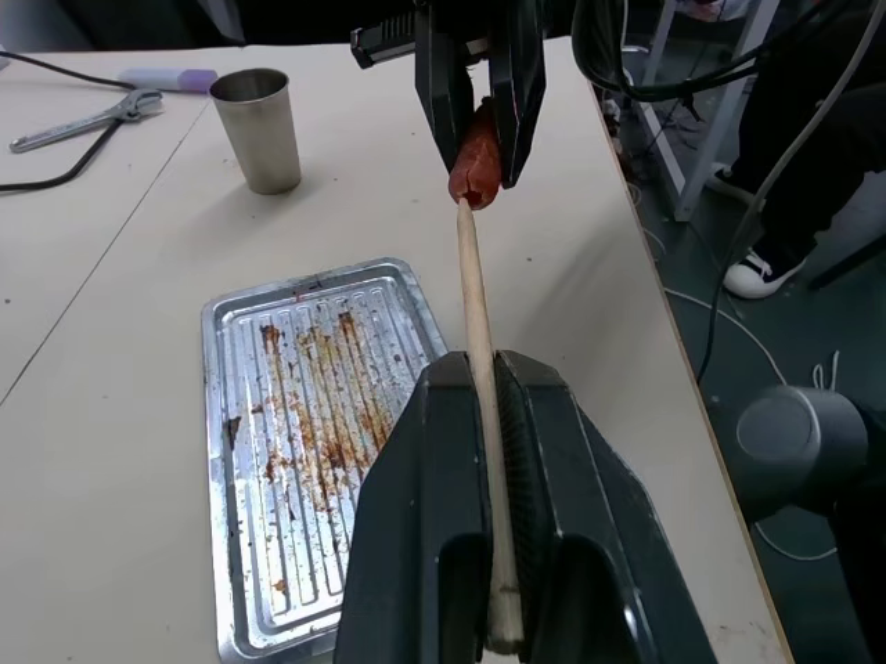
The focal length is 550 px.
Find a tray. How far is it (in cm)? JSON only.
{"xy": [234, 415], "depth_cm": 29.6}
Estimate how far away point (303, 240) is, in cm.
41.4
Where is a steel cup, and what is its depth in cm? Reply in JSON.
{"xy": [259, 129], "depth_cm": 40.6}
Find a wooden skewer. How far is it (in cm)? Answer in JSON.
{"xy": [479, 317], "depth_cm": 10.3}
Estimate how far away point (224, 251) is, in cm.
40.8
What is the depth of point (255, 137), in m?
0.411
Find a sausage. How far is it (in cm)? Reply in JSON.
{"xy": [476, 165], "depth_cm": 15.3}
